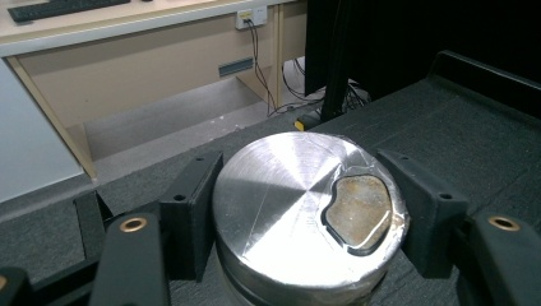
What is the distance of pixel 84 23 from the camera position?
45.87 inches

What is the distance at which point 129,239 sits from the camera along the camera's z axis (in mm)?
67

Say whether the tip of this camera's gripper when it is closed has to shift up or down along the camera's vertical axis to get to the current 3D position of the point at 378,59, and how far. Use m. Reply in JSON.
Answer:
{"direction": "up", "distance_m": 0.472}

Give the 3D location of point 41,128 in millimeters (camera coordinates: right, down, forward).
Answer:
(-1050, -115, 1261)

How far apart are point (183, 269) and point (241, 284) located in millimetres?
17

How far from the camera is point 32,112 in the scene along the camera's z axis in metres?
1.206

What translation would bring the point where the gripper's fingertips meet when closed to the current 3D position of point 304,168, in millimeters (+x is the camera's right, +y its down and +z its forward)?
(1, -2, -24)

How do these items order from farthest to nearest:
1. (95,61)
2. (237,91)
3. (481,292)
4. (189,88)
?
(237,91) > (189,88) > (95,61) > (481,292)

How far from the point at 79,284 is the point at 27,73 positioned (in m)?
1.476

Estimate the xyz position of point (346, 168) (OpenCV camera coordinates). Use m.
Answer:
(0.025, 0.005, 0.090)

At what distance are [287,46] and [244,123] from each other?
595 millimetres

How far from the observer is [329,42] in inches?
58.66

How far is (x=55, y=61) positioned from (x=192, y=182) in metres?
1.469

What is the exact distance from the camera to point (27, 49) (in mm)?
1059

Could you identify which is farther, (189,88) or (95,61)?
(189,88)

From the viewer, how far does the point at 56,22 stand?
1146 mm

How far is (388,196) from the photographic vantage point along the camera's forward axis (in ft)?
0.272

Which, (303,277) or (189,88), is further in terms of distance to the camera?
(189,88)

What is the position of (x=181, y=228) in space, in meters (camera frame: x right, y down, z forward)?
(-0.024, 0.021, 0.075)

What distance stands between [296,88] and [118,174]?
1369mm

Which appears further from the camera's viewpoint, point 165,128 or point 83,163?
point 165,128

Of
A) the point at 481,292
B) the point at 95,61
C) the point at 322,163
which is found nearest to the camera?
the point at 481,292

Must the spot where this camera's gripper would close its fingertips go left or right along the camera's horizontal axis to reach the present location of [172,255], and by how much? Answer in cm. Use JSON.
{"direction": "left", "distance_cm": 3.7}

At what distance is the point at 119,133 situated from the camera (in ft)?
6.115

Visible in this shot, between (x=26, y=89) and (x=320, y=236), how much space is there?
4.974 feet

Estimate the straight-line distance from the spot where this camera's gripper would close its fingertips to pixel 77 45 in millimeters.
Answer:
1449

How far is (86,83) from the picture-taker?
4.260 feet
